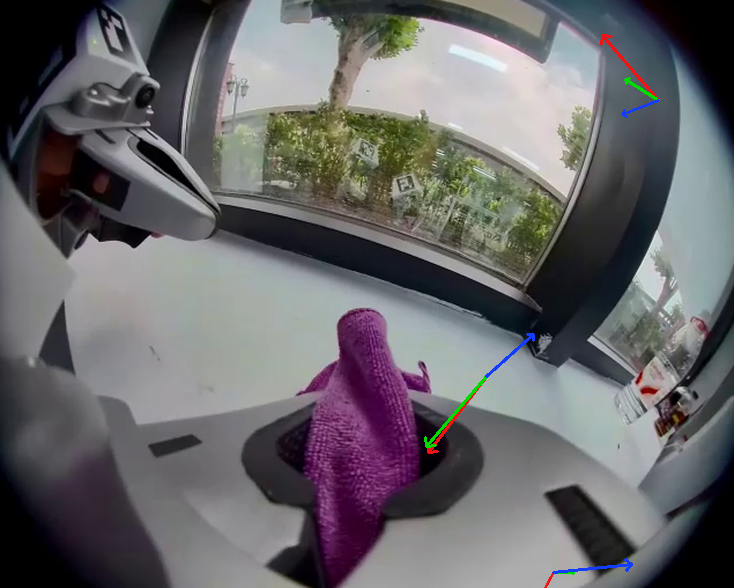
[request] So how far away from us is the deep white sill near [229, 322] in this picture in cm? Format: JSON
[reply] {"answer_cm": 13.2}
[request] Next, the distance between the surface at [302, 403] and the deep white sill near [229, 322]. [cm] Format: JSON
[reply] {"answer_cm": 11.1}
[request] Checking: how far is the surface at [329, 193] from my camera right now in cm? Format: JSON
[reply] {"answer_cm": 28.2}
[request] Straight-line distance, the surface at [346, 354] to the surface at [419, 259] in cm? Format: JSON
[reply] {"answer_cm": 15.8}
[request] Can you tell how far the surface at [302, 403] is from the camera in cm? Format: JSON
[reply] {"answer_cm": 7.6}
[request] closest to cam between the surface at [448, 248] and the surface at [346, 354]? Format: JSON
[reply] {"answer": "surface at [346, 354]"}
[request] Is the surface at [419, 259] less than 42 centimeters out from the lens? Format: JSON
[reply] {"answer": true}
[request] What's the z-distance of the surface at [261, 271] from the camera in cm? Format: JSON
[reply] {"answer_cm": 19.7}
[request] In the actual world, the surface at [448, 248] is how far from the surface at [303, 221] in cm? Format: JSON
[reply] {"answer_cm": 23.1}
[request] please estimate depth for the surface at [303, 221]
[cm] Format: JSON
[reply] {"answer_cm": 21.9}
